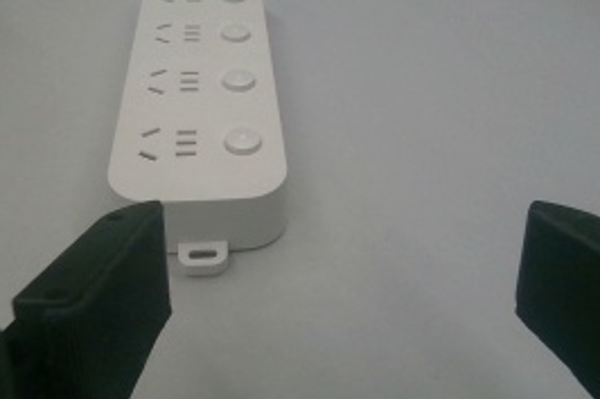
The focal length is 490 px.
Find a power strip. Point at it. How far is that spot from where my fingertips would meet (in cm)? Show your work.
Where the fingertips would meet: at (326, 226), depth ≈ 11.2 cm
Power strip: at (197, 158), depth ≈ 18.8 cm
Ahead = object depth - fingertip depth = 18.8 - 11.2 = 7.6 cm
Right of the fingertips ≈ -4.3 cm
Down from the fingertips ≈ -2.1 cm
Distance = sqrt(ahead^2 + right^2 + down^2) = sqrt(7.6^2 + (-4.3)^2 + (-2.1)^2) = 9.0 cm
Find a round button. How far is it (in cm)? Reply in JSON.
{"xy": [244, 140], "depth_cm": 19.4}
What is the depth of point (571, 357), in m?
0.082
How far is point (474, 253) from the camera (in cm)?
20.9
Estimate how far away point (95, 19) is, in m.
0.312
